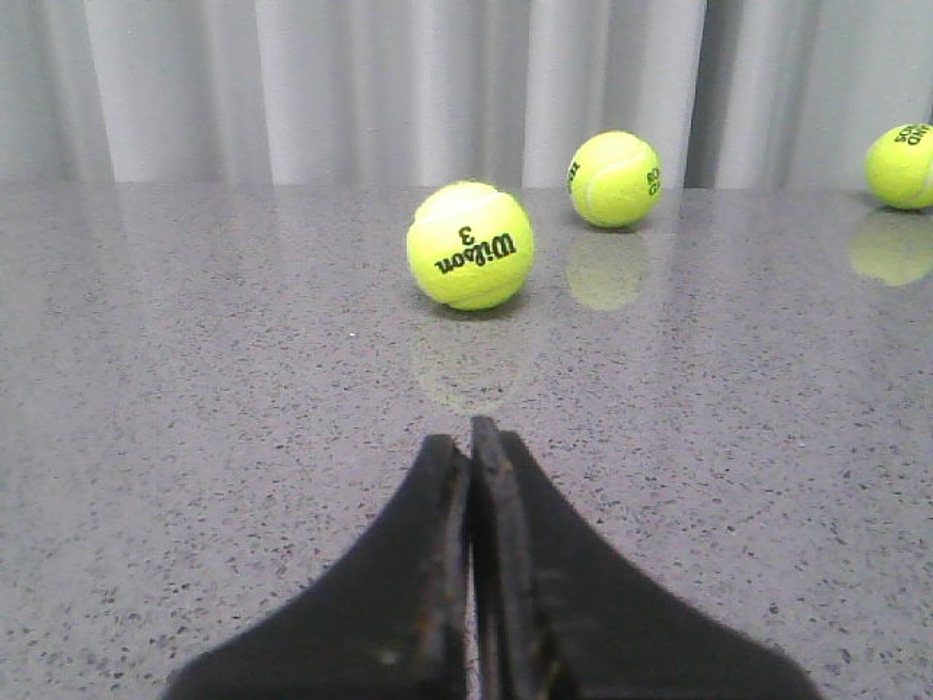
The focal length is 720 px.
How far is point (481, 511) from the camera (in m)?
0.101
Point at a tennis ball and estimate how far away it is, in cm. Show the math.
Pixel: (471, 236)
Edges: (407, 246), (534, 246)
Span in pixels = 534 - 407 = 127 px
Physical span ≈ 6.4 cm
Distance from the camera = focal length * physical span / span in pixels = 720 * 6.4 / 127 = 36.3 cm
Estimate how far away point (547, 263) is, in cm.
45.3
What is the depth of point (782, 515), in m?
0.233
